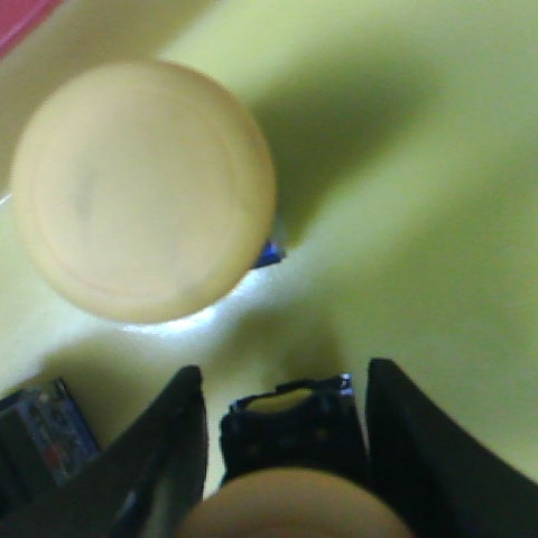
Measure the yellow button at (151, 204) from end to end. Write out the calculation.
Actual size: about 3.8 cm
Edges: (85, 73), (202, 306)
Size in the image = sqrt((202 - 85)^2 + (306 - 73)^2) = 261 px
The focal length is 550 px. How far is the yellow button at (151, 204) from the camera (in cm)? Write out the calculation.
Distance = focal length * actual size / size in the image = 550 * 3.8 / 261 = 8.0 cm
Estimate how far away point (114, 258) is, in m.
0.079
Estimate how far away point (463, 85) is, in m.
0.147
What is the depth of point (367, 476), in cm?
9.5
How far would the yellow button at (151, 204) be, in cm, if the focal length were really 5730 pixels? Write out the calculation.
Distance = focal length * actual size / size in the image = 5730 * 3.8 / 261 = 83.4 cm
